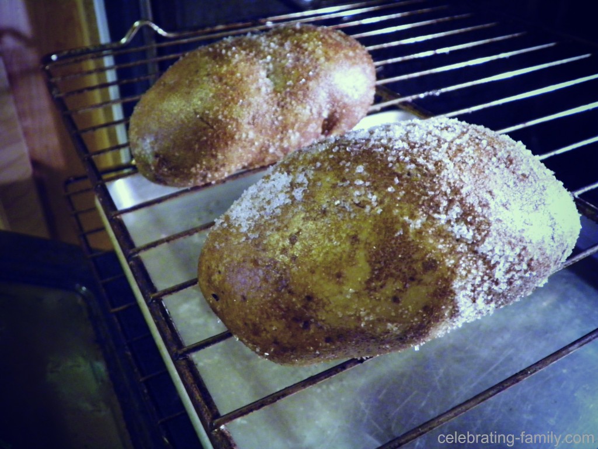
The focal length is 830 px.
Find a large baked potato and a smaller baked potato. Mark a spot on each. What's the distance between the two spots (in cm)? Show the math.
Large baked potato: at (383, 241), depth ≈ 26.3 cm
Smaller baked potato: at (249, 103), depth ≈ 35.4 cm
Gap across the image ≈ 7.4 cm
Depth gap = 35.4 − 26.3 = 9.1 cm
Straight-line distance = √(gap across the image² + depth gap²) = √(7.4² + 9.1²) = 11.7 cm
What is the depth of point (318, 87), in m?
0.368
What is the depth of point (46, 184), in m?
0.484
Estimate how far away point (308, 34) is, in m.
0.380
